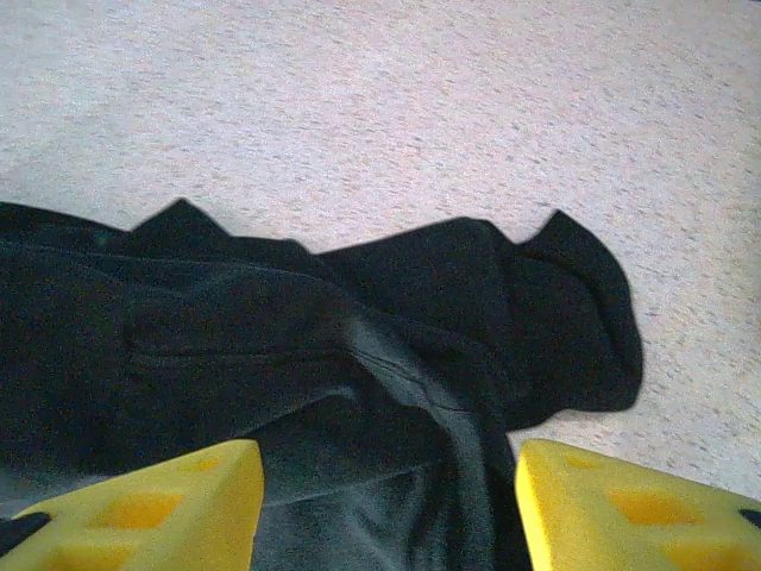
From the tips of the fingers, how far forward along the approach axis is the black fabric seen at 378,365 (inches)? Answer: About 4.3 inches
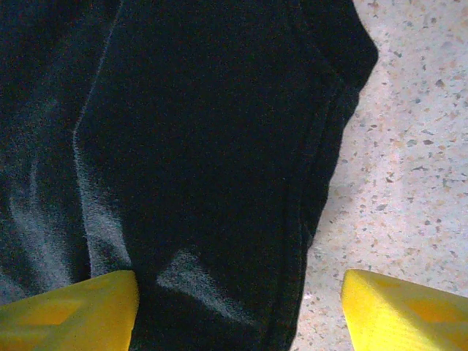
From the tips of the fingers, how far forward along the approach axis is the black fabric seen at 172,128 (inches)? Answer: About 1.3 inches
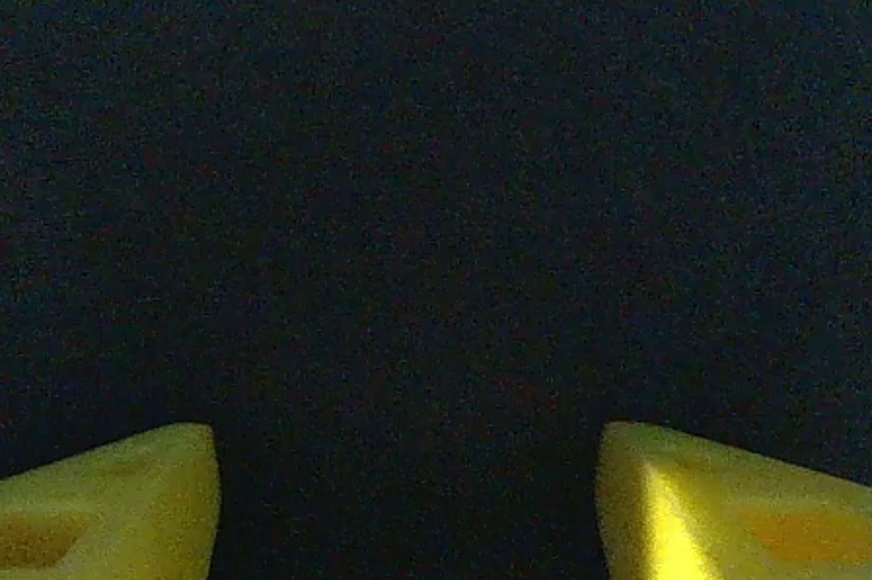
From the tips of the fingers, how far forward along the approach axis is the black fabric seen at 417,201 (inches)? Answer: About 0.9 inches
